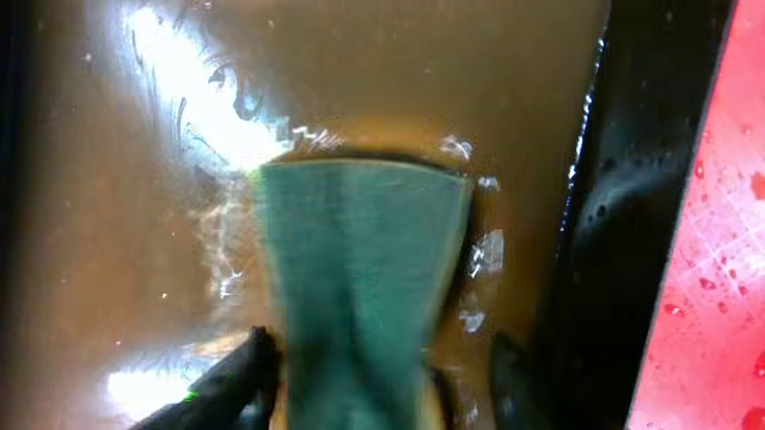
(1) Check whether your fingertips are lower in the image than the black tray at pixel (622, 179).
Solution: Yes.
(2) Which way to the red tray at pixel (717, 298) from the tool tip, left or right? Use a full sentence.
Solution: With respect to the fingers, the red tray at pixel (717, 298) is located on the right.
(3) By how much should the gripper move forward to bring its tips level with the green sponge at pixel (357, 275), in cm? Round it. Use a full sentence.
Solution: Only counting the approach direction, the green sponge at pixel (357, 275) is forward of the fingertip plane by 1 centimeter.
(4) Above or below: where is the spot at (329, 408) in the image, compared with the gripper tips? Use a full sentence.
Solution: The spot at (329, 408) appears below the gripper tips in the image.
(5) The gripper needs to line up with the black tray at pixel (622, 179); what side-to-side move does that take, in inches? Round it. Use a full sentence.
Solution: I need to move sideways to line up with the black tray at pixel (622, 179), and the move is 2 inches right.
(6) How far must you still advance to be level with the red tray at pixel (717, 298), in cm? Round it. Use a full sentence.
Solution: The axial distance from the jaws to the red tray at pixel (717, 298) is 2 centimeters.
